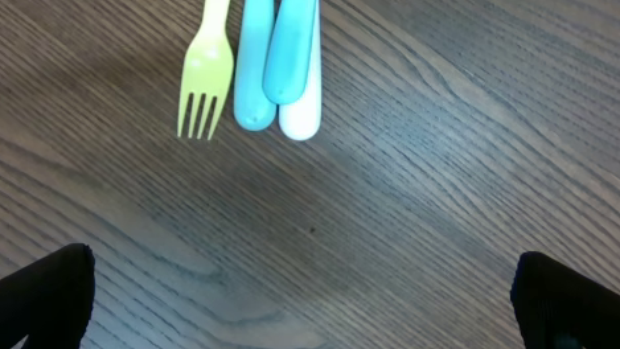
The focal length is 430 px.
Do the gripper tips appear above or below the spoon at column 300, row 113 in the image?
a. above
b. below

b. below

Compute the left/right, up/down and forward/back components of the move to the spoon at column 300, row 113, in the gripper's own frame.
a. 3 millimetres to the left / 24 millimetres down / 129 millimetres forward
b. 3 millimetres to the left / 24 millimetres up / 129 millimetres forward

a. 3 millimetres to the left / 24 millimetres down / 129 millimetres forward

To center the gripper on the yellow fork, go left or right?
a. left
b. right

a. left

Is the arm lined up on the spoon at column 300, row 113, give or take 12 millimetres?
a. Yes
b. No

b. No

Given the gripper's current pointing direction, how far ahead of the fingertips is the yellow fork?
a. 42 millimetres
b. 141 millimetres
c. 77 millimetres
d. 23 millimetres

b. 141 millimetres

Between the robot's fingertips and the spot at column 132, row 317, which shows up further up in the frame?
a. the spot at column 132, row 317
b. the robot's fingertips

b. the robot's fingertips

